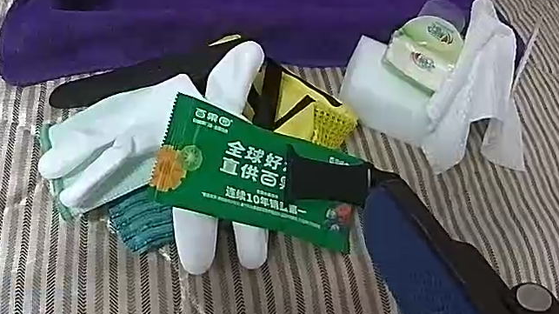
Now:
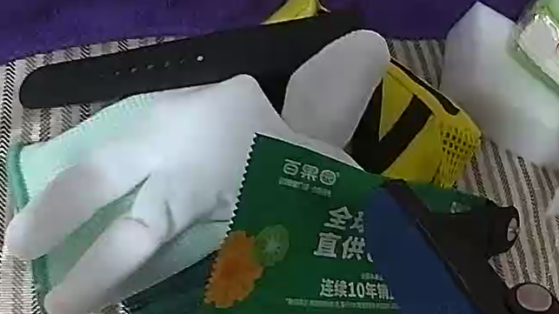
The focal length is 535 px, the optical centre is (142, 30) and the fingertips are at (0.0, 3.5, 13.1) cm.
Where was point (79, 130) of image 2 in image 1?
[83, 113]
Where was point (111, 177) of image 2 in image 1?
[103, 133]
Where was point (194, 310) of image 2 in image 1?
[151, 213]
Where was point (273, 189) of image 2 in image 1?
[189, 124]
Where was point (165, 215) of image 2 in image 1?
[130, 144]
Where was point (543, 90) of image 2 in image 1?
[411, 89]
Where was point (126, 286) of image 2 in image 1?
[106, 188]
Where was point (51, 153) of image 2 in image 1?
[65, 127]
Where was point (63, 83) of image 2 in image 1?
[77, 91]
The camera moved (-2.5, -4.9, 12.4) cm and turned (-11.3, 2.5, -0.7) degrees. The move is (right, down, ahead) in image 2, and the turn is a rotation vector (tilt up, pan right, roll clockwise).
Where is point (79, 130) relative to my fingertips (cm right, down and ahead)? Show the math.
Same point in image 1: (83, 113)
Lens distortion: small
With the camera's turn undone = (83, 113) rotated by (11.3, -2.5, 0.7) degrees = (60, 6)
Shift in y = 6 - 130 = -124 px
Pixels from centre = 6 - 30 = -24 px
Depth = (focal length * move down - pixels from centre * move ahead) / shift = (535 * (-4.9) - (-24) * 12.4) / (-124) = (-2621.5 - (-297.6)) / (-124) = -2323.9 / (-124) = 18.7 cm
Right of the camera = (x - centre x) * depth / focal length = (79 - 142) * 18.7 / 535 = -2.2 cm
Down from the camera = (y - centre y) * depth / focal length = (130 - 30) * 18.7 / 535 = 3.5 cm
From the fingertips = (right, down, depth) - fingertips = (-2.2, 3.5, 18.7) - (0.0, 3.5, 13.1) = (-2.2, 0.0, 5.6) cm
If I closed now, would that point be between the fingertips? no
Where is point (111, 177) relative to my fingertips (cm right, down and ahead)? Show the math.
Same point in image 1: (103, 133)
Lens distortion: small
With the camera's turn undone = (103, 133) rotated by (11.3, -2.5, 0.7) degrees = (80, 26)
Shift in y = 26 - 177 = -151 px
Pixels from centre = 26 - 30 = -4 px
Depth = (focal length * move down - pixels from centre * move ahead) / shift = (535 * (-4.9) - (-4) * 12.4) / (-151) = (-2621.5 - (-49.6)) / (-151) = -2571.9 / (-151) = 17.0 cm
Right of the camera = (x - centre x) * depth / focal length = (111 - 142) * 17.0 / 535 = -1.0 cm
Down from the camera = (y - centre y) * depth / focal length = (177 - 30) * 17.0 / 535 = 4.7 cm
From the fingertips = (right, down, depth) - fingertips = (-1.0, 4.7, 17.0) - (0.0, 3.5, 13.1) = (-1.0, 1.2, 3.9) cm
If I closed now, would that point be between the fingertips? no
